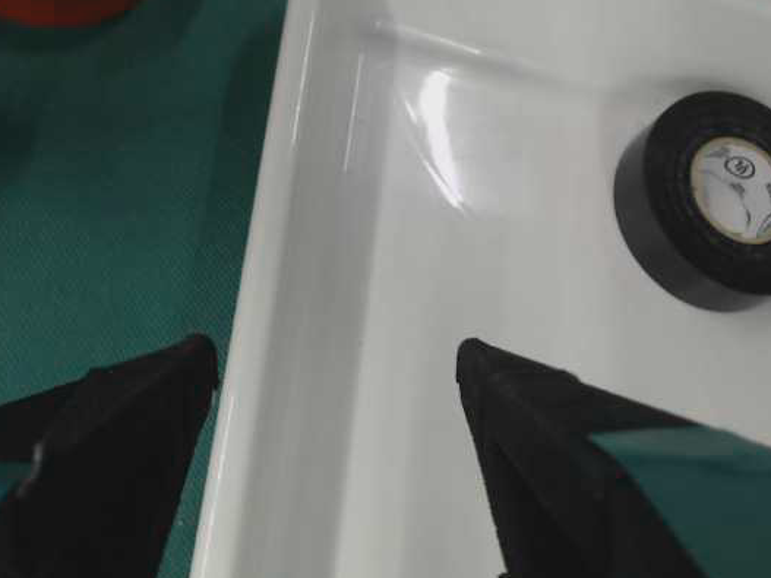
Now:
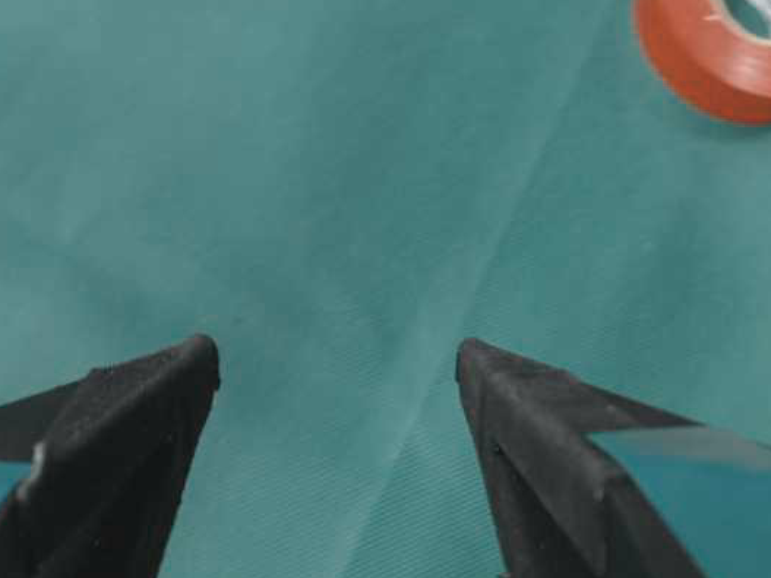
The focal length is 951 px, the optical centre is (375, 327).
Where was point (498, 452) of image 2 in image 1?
on the gripper
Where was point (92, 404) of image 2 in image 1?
on the gripper
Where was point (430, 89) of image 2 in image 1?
out of view
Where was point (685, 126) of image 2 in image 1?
[2, 47]
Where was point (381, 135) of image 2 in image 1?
out of view
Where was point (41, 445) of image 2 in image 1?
on the gripper
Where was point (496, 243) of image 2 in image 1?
out of view
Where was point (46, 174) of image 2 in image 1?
out of view
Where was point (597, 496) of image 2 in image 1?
on the gripper
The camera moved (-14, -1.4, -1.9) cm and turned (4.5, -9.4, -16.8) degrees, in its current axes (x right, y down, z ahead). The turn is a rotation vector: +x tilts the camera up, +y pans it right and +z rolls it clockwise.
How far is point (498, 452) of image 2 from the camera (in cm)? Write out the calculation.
In image 1: it moves with the camera, so can't triangulate
Depth by eye ≈ 14.0 cm
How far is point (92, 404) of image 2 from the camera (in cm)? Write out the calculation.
In image 1: it moves with the camera, so can't triangulate
Depth by eye ≈ 11.3 cm
